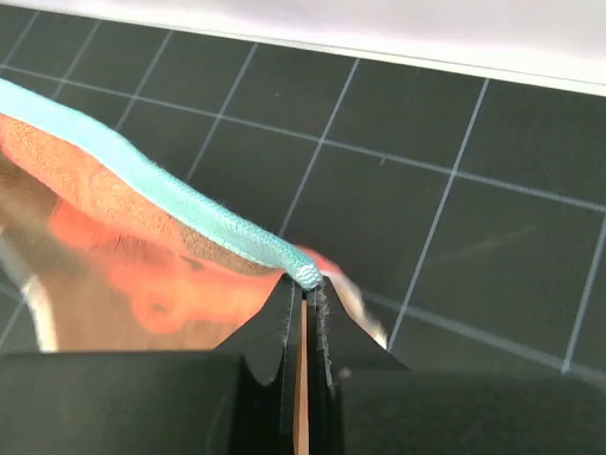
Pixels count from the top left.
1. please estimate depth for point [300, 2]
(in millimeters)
About 397 mm.
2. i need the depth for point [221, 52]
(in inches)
About 17.8 in.
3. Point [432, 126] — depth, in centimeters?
About 35.9 cm.
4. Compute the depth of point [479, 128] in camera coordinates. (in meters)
About 0.347 m.
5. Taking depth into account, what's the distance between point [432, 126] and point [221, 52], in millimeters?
About 221 mm.
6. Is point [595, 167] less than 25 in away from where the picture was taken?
Yes.
